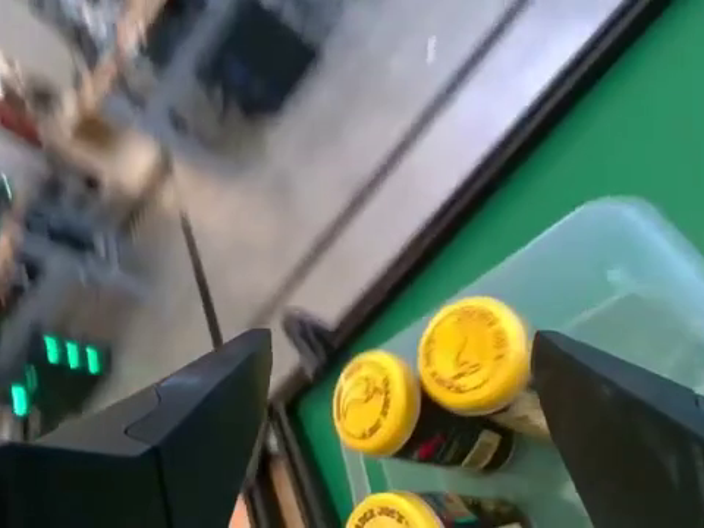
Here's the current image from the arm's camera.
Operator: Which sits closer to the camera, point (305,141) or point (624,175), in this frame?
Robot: Point (624,175)
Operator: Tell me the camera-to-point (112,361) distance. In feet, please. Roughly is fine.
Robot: Around 9 ft
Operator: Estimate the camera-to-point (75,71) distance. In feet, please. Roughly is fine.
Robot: Around 9 ft
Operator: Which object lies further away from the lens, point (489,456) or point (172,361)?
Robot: Point (172,361)
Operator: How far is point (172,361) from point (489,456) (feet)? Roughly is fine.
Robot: Around 8 ft
